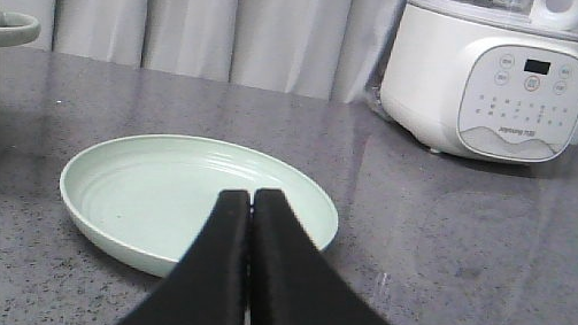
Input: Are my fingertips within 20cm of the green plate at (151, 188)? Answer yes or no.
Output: no
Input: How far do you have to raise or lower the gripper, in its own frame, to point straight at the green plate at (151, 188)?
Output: 15.9cm down
